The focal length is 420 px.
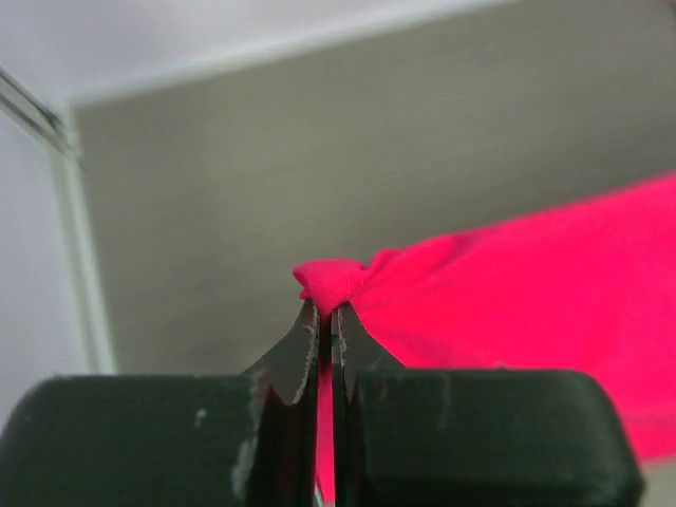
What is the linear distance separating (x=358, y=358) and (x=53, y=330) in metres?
0.484

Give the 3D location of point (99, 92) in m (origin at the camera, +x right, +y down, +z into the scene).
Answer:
(-0.315, -0.215, 0.539)

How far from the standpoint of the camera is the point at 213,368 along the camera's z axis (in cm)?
46.6

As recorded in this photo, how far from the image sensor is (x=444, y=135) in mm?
554

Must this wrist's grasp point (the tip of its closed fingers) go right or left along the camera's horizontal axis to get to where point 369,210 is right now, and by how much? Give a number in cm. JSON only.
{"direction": "right", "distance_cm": 4.1}

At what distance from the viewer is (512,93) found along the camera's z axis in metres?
0.575

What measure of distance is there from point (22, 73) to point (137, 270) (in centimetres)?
26.8

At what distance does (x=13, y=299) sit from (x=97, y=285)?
0.296 ft

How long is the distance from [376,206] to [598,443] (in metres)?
0.500

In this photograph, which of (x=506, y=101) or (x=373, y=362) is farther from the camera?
(x=506, y=101)

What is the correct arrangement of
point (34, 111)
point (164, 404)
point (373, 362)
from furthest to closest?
point (34, 111) > point (373, 362) > point (164, 404)

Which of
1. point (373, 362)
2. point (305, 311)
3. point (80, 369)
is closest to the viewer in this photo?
point (373, 362)

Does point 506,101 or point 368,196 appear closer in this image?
point 368,196

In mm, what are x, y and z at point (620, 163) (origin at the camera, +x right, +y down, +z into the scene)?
(375, -123, 546)

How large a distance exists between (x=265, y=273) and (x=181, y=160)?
19.2 centimetres

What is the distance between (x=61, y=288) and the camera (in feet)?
1.595

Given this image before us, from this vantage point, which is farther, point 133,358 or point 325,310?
point 133,358

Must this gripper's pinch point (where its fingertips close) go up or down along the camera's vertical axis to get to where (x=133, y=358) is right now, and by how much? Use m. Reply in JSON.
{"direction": "down", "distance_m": 0.099}

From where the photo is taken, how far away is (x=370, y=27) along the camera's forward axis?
0.574 metres

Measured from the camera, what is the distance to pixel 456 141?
0.552 metres

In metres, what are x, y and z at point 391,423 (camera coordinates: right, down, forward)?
(0.005, 0.015, 0.036)

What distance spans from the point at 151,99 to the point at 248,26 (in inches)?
6.64

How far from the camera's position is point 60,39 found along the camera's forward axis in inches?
18.05

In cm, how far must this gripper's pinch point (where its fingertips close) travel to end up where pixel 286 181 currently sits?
40.5

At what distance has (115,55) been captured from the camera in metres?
0.497

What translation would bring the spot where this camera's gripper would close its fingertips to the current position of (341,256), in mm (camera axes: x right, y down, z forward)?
(7, -18, 356)

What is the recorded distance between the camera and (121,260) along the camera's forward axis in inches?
19.71
